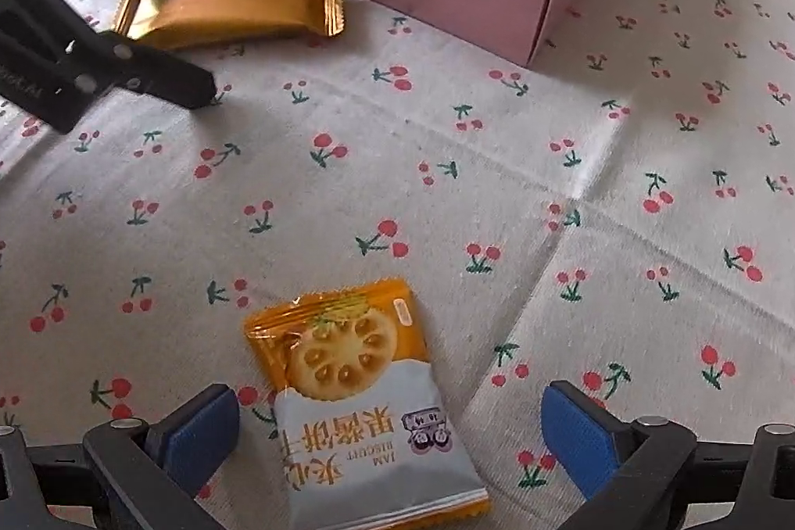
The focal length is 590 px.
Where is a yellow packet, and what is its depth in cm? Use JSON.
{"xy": [376, 462], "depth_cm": 14.0}
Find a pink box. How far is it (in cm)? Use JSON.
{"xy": [502, 6], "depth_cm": 21.2}
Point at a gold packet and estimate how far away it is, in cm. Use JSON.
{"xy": [255, 10], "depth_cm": 22.8}
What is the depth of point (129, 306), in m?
0.171
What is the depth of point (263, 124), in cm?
21.0
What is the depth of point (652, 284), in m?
0.177
